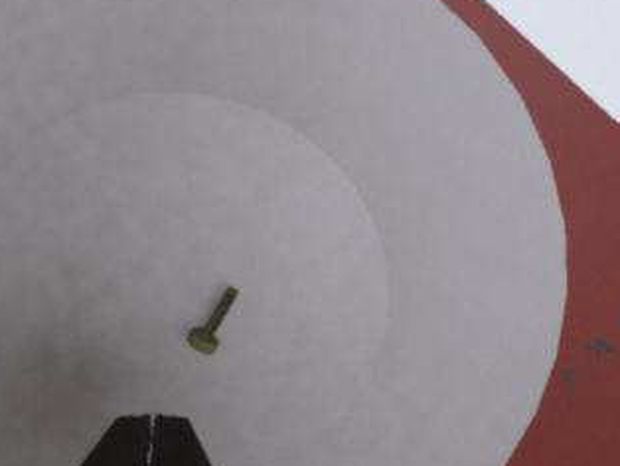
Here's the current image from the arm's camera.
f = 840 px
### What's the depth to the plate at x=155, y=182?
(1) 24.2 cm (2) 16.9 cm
(1) 24.2 cm

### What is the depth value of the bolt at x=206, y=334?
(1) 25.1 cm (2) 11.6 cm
(1) 25.1 cm

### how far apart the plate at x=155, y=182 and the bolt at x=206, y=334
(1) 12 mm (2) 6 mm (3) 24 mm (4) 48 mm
(4) 48 mm

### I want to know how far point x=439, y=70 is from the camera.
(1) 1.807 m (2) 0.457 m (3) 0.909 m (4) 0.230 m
(4) 0.230 m

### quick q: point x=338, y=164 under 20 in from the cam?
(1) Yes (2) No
(1) Yes

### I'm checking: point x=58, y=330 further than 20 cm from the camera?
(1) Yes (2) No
(1) Yes

